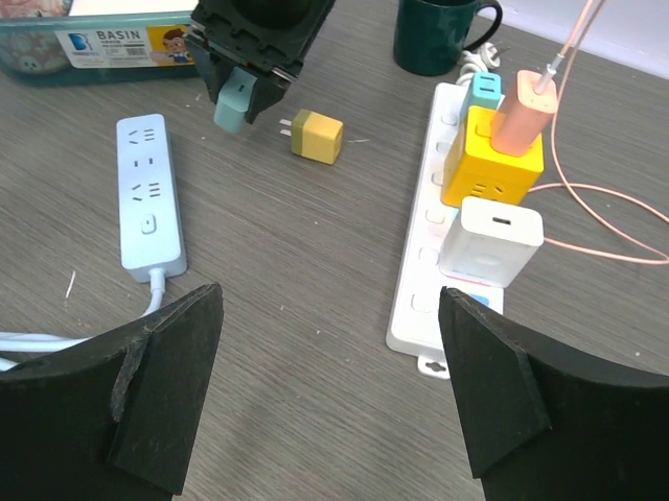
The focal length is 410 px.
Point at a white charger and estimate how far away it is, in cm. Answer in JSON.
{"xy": [491, 240], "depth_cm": 26.4}
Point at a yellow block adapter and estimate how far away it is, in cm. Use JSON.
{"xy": [491, 165], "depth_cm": 29.8}
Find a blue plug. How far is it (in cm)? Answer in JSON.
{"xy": [484, 88], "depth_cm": 36.4}
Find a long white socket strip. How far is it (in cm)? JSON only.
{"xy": [427, 261], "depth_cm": 31.4}
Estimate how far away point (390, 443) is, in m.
0.271
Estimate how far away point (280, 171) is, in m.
0.397
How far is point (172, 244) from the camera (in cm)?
31.5
